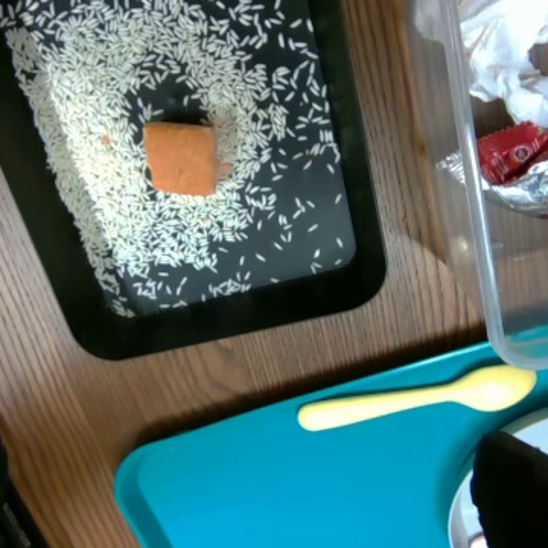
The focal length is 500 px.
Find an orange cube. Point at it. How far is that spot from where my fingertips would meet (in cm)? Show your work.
Where the fingertips would meet: at (235, 450), depth ≈ 9.5 cm
Orange cube: at (180, 143), depth ≈ 26.4 cm
Forward = object depth - fingertip depth = 26.4 - 9.5 = 16.9 cm
Right of the fingertips ≈ -3.1 cm
Down from the fingertips ≈ -10.4 cm
Distance = √(forward² + right² + down²) = √(16.9² + (-3.1)² + (-10.4)²) = 20.1 cm
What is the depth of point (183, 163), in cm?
26.8
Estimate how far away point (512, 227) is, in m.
0.30
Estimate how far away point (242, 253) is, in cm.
31.0
